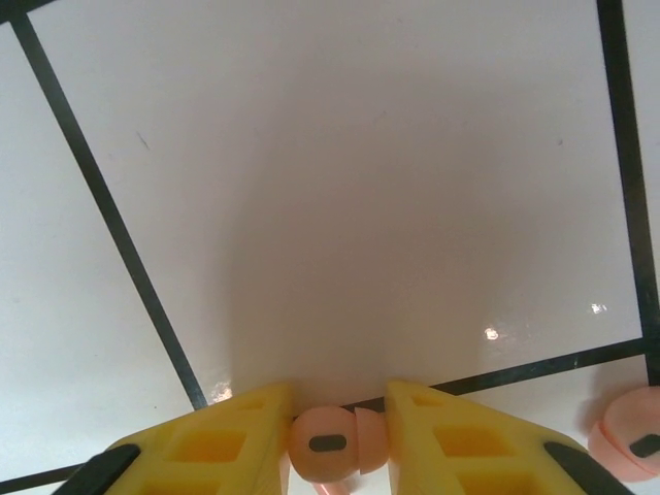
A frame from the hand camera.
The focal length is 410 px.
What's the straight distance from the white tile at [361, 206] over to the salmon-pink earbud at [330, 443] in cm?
Approximately 5.1 centimetres
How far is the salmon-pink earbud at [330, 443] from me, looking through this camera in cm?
Approximately 8.8 centimetres
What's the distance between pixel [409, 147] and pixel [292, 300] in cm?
Approximately 3.9 centimetres
